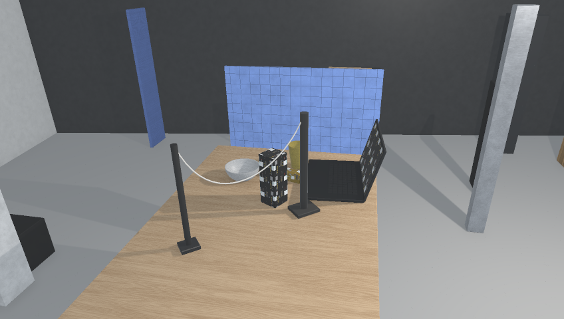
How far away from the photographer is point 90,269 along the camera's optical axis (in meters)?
2.450

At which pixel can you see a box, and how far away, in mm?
[273, 177], 1354 mm

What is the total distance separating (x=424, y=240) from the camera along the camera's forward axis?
8.713 ft

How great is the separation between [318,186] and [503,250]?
173.8 cm

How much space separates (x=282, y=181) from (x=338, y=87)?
2.436 ft

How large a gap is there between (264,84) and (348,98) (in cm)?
43.9

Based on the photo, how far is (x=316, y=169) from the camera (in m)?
1.661

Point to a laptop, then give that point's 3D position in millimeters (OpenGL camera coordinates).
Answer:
(347,173), at (277, -60, -1620)

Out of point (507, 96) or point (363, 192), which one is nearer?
point (363, 192)

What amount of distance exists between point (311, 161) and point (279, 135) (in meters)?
0.421

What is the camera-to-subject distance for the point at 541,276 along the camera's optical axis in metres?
2.312

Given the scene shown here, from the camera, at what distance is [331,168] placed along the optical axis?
166.8 centimetres

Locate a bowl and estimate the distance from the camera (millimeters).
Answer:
[242,168], 1671 millimeters

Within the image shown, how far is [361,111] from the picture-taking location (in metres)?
1.952

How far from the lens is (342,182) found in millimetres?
1553

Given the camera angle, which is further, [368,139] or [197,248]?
[368,139]

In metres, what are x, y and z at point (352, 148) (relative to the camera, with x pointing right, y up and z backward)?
(0.378, 0.059, -2.045)

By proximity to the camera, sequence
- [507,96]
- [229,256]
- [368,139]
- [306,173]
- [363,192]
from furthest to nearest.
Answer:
[507,96], [368,139], [363,192], [306,173], [229,256]

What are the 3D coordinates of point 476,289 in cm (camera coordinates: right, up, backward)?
(113.2, -75.7, -222.9)

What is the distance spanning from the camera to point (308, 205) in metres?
1.397
